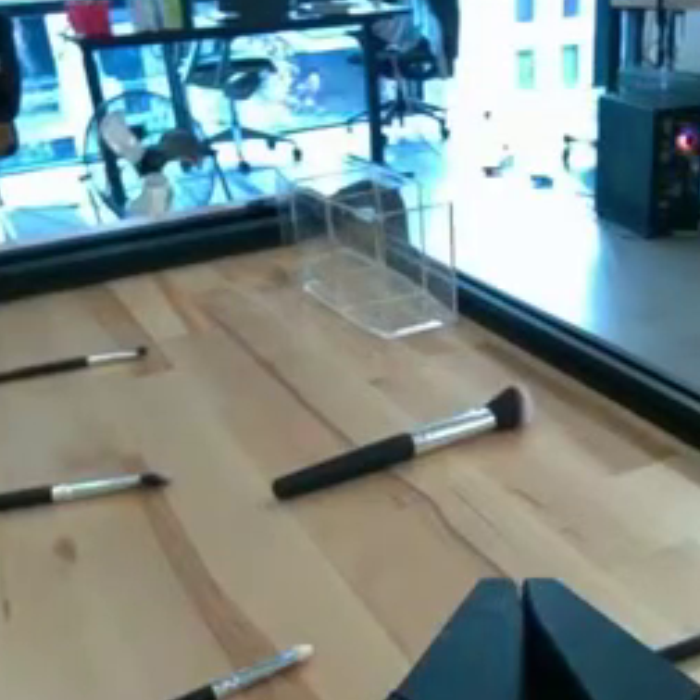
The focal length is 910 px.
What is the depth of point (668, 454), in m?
0.42
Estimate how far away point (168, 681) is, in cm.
31.0
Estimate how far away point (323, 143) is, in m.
4.64
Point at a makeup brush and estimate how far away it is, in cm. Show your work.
Position in the image: (504, 412)
Opposite edges: (279, 499), (530, 401)
Span in pixels = √((530 - 279)² + (499 - 401)²) = 269 px
Real span ≈ 13.4 cm
Depth = focal length · real span / span in pixels = 910 · 13.4 / 269 = 45.3 cm
